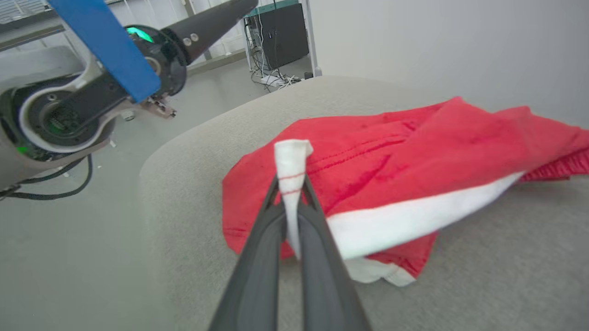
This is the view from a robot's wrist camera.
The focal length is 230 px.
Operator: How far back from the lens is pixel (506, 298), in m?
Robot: 0.125 m
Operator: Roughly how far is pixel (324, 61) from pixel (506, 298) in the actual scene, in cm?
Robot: 104.0 cm
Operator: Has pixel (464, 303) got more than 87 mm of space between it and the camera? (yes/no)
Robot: yes
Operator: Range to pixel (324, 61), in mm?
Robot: 1010 mm
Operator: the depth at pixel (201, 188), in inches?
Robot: 10.0 in
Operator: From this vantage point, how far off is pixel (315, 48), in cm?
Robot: 100.4 cm
